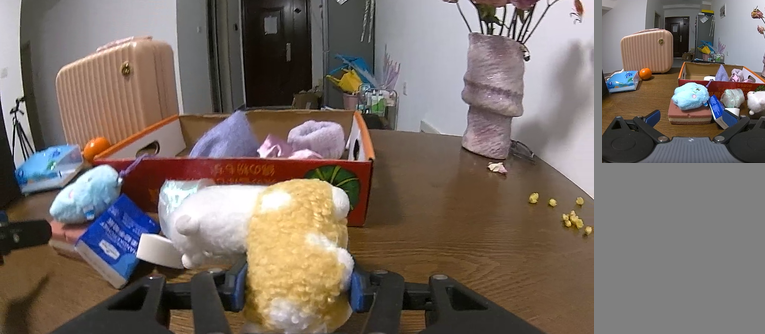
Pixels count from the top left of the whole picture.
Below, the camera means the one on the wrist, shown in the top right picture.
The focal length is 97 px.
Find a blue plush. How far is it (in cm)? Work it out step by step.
Position in the image: (690, 97)
Endpoints: (671, 99), (708, 92)
Apparent span = √((708 - 671)² + (99 - 92)²) = 38 px
Real span ≈ 8.8 cm
Distance from the camera = focal length · real span / apparent span = 97 · 8.8 / 38 = 22.5 cm
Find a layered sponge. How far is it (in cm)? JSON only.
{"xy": [689, 116], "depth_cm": 20.5}
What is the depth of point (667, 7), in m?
3.20
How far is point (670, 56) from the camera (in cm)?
48.1
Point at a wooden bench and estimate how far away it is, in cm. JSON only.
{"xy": [627, 101], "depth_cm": 27.9}
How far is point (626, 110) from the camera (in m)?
0.24
